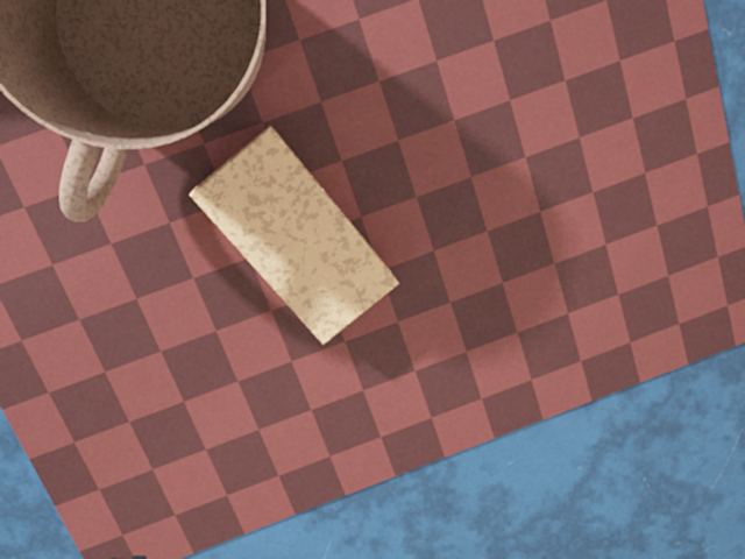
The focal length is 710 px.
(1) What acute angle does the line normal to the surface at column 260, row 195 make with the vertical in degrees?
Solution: 0
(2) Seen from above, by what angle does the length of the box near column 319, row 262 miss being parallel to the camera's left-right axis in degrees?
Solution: 52
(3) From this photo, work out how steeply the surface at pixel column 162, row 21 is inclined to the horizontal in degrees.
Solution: 0
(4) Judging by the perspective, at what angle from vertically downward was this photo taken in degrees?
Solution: 16
